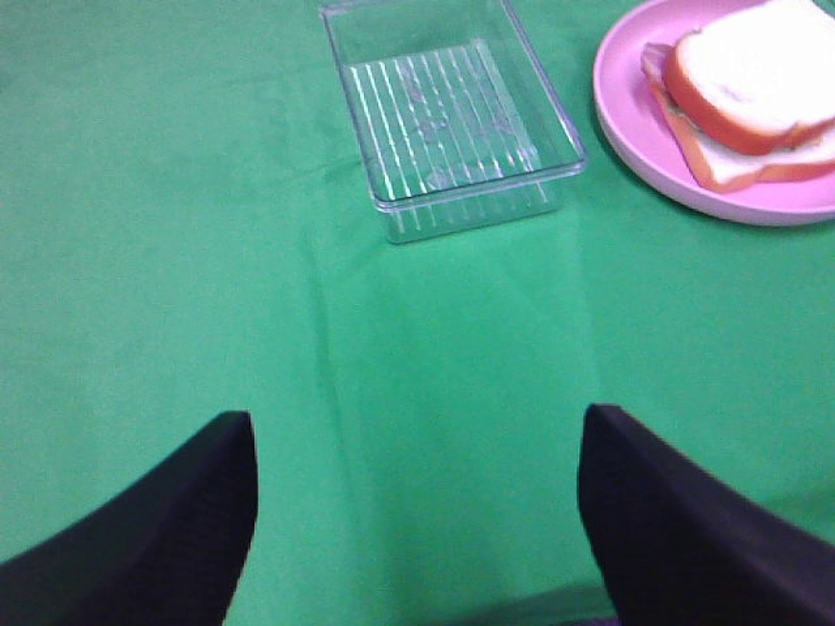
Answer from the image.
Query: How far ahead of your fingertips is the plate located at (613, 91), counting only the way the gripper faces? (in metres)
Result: 0.384 m
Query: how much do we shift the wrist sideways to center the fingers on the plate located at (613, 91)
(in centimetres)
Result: 14.9 cm right
